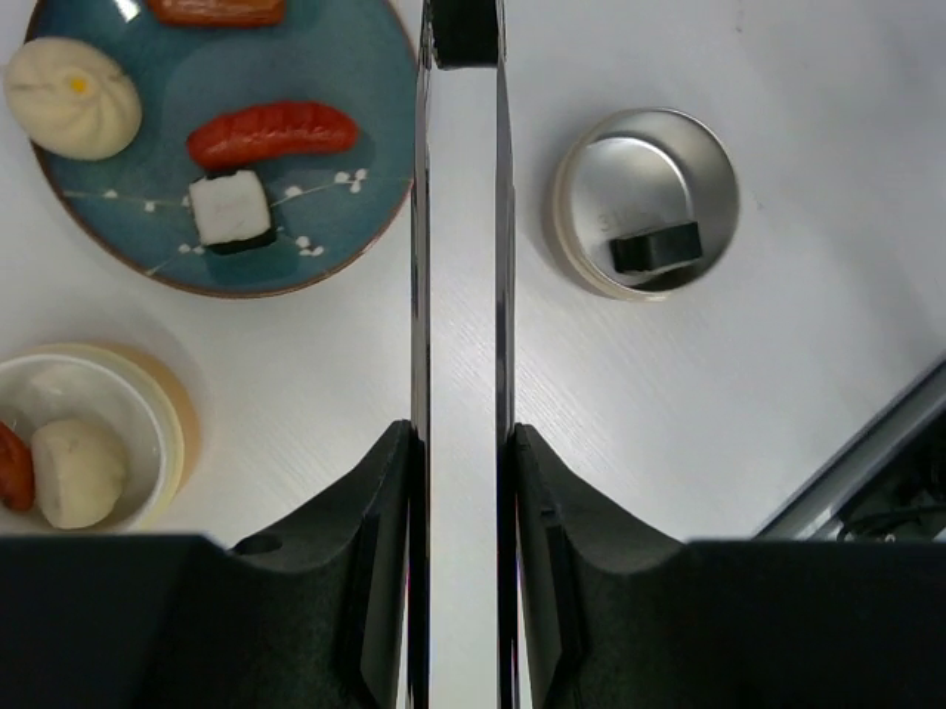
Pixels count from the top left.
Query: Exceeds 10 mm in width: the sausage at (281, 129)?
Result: Yes
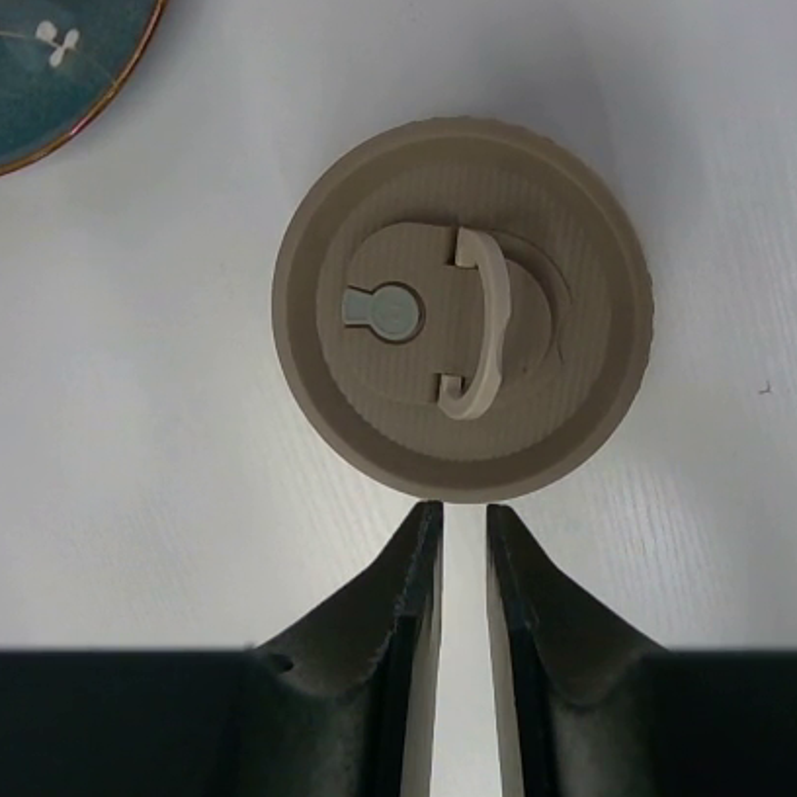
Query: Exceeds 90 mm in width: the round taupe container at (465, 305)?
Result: Yes
